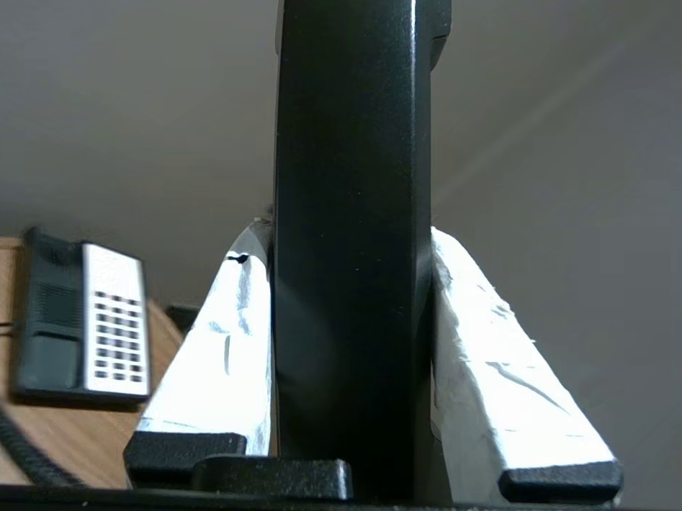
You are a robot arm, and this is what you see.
Operator: Measure point column 237, row 60 to point column 99, row 360, straight line. [meters]
Robot: approximately 0.438 m
Operator: Tell me which of point column 472, row 234 and point column 516, row 42 is more distant from the lens.
Robot: point column 472, row 234
Operator: Tell me the distance from the camera to point column 570, row 283. [meters]
Robot: approximately 0.948 m
Operator: What depth would a depth sensor at the camera report for point column 60, row 252, in meters?
Robot: approximately 0.565 m
Operator: How far are point column 534, row 267 and point column 516, row 42 from each other, in meters?
Robot: approximately 0.436 m
Operator: Looking at this photo, is point column 534, row 267 or point column 99, row 360 farther from where the picture was taken?
Robot: point column 534, row 267
Operator: How far is point column 237, row 60 from where the picture was taken, in meters?
Robot: approximately 0.647 m
